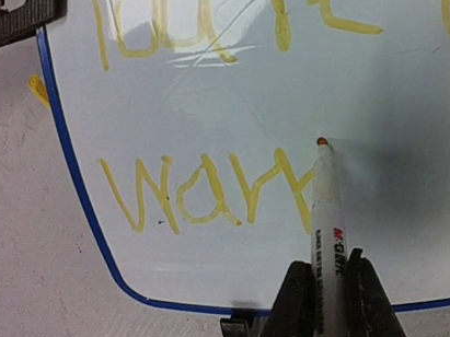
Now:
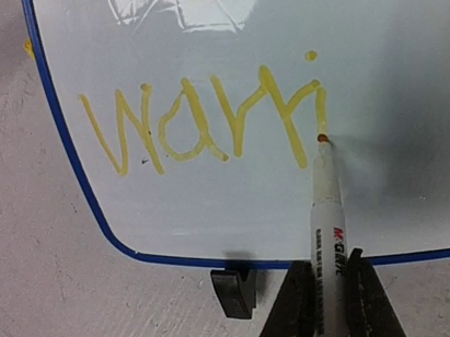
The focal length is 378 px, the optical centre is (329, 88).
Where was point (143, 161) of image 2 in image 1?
[160, 221]
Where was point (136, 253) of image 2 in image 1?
[147, 299]
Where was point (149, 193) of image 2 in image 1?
[163, 248]
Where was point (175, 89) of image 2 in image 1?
[195, 162]
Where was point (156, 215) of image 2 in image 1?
[168, 267]
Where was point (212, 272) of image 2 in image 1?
[222, 321]
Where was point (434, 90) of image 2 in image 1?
[430, 170]
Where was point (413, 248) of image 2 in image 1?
[404, 300]
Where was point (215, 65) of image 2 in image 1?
[233, 144]
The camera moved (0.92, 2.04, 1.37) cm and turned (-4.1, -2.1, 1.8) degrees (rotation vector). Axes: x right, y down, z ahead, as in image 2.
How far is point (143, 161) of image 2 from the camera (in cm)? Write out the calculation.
Same point in image 1: (160, 221)
Lens distortion: too large to triangulate
Depth ≈ 14.2 cm
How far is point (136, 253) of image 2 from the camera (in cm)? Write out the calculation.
Same point in image 1: (147, 299)
Lens distortion: too large to triangulate
Depth ≈ 16.6 cm
